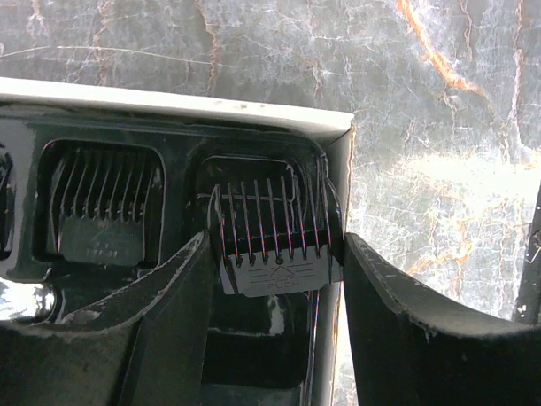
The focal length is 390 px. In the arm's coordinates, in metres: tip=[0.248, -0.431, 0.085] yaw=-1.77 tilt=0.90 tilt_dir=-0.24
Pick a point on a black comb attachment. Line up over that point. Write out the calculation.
Black comb attachment: at (280, 242)
Going straight down, the gripper lands at: (279, 242)
Offset right in the picture: about 0.000 m
Offset up in the picture: about 0.000 m
Picture right, in the arm's axes = (cos(yaw), sin(yaw)) = (cos(-1.77), sin(-1.77)) = (-0.198, -0.980)
Picture up, in the arm's axes = (-sin(yaw), cos(yaw)) = (0.980, -0.198)
Move = offset right * picture right + offset up * picture up = 0.000 * (-0.198, -0.980) + 0.000 * (0.980, -0.198) = (0.000, 0.000) m
Goal = tip + move = (0.248, -0.431) + (0.000, 0.000) = (0.248, -0.431) m
Distance to move = sqrt(0.000^2 + 0.000^2) = 0.000 m
Lined up before the move (within 0.02 m)? 0.000 < 0.02, so yes
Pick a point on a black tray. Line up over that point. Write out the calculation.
Black tray: at (169, 131)
Going straight down, the gripper lands at: (279, 242)
Offset right in the picture: about -0.045 m
Offset up in the picture: about 0.044 m
Picture right, in the arm's axes = (cos(yaw), sin(yaw)) = (cos(-1.77), sin(-1.77)) = (-0.198, -0.980)
Picture up, in the arm's axes = (-sin(yaw), cos(yaw)) = (0.980, -0.198)
Move = offset right * picture right + offset up * picture up = -0.045 * (-0.198, -0.980) + 0.044 * (0.980, -0.198) = (0.052, 0.035) m
Goal = tip + move = (0.248, -0.431) + (0.052, 0.035) = (0.300, -0.396) m
Distance to move = sqrt(0.052^2 + 0.035^2) = 0.063 m
Lined up before the move (within 0.02 m)? 0.063 >= 0.02, so no
